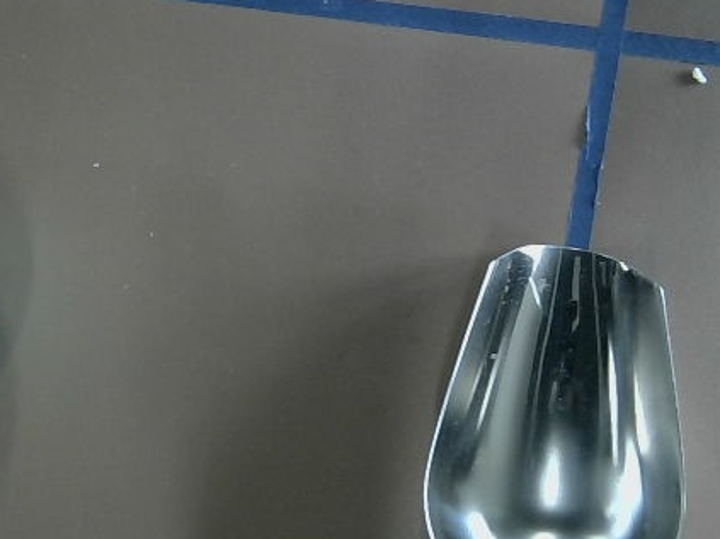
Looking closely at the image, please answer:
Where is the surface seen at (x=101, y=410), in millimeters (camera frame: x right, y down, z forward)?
(-116, 63, 356)

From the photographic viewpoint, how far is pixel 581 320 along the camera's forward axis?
0.315 m

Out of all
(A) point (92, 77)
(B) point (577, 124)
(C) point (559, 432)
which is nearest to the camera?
(C) point (559, 432)

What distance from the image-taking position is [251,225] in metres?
0.350

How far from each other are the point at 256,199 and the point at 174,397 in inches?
3.74

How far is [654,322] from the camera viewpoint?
0.311m

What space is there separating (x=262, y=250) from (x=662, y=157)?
0.577 ft

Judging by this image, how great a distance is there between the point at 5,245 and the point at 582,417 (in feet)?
0.865

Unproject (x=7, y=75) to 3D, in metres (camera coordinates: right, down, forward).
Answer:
(-0.159, -0.087, 0.365)

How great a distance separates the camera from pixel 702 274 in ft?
1.067

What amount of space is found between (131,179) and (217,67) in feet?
0.205

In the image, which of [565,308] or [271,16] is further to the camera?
[271,16]

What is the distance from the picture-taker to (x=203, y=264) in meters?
0.352

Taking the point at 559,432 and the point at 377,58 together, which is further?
the point at 377,58

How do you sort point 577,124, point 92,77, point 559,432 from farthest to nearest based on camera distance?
point 92,77 → point 577,124 → point 559,432

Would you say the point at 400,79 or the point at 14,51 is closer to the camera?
the point at 400,79

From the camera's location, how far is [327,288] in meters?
0.345

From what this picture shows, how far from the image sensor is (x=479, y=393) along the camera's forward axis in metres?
0.314

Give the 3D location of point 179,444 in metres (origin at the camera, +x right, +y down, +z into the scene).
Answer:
(-0.080, 0.078, 0.351)

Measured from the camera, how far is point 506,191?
0.336 metres

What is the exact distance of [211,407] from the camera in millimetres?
350

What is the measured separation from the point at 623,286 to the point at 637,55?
9.9cm

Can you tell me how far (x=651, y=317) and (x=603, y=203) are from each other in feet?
0.174
